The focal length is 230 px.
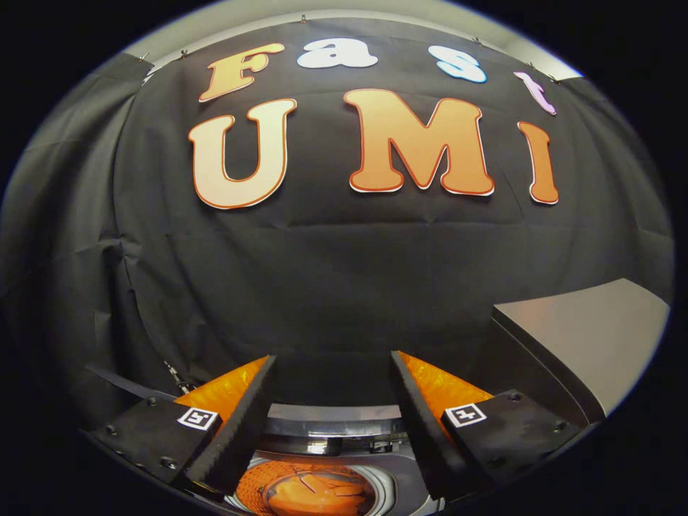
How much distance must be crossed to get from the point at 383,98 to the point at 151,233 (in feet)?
2.469

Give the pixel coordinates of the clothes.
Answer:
[311, 496]

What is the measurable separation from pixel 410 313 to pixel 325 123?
547 millimetres

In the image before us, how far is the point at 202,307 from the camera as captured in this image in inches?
23.37

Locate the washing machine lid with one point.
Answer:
(587,337)

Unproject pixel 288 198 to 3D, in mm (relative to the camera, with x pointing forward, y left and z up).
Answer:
(493, 121, 150)

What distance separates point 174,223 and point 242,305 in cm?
33.6

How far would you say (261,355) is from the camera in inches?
23.42

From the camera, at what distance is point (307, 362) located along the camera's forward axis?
0.583m

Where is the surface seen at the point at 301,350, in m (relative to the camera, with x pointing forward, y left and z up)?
(0.576, 0.113, -0.281)

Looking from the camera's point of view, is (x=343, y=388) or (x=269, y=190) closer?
(x=269, y=190)

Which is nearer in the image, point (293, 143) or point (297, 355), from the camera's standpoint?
point (293, 143)

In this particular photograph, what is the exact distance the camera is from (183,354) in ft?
1.995

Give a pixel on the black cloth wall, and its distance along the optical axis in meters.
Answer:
(329, 287), 0.529 meters

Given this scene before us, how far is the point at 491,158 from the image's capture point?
44.9 centimetres

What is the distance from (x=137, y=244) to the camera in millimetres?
487

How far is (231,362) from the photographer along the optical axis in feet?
2.086

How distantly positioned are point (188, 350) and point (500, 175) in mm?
1111

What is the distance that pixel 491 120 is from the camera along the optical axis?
0.427 meters

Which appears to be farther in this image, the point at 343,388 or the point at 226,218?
the point at 343,388
